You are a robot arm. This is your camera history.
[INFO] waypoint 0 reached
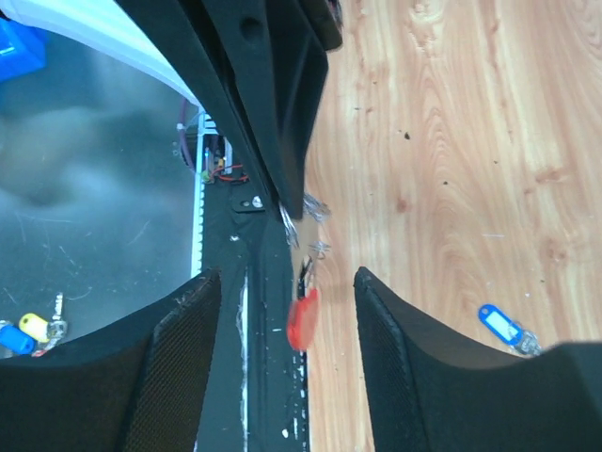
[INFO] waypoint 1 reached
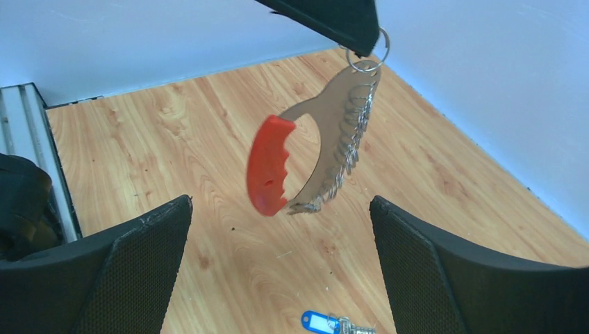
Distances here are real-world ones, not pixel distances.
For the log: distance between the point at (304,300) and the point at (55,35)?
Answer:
54.4 cm
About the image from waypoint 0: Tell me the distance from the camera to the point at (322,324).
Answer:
44.4 cm
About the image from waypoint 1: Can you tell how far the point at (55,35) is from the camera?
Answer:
46.3 cm
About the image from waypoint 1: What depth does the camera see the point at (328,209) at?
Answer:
46.5 cm
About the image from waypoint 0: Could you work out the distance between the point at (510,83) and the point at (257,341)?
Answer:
43.3 cm
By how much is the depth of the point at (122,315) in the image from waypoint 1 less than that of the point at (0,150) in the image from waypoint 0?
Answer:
47.4 cm
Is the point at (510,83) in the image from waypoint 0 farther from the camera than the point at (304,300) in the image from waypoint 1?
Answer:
yes
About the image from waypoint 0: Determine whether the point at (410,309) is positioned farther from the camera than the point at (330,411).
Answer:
no
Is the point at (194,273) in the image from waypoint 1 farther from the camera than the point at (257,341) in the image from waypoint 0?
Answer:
no
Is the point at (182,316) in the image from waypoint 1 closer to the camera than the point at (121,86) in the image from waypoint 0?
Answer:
yes
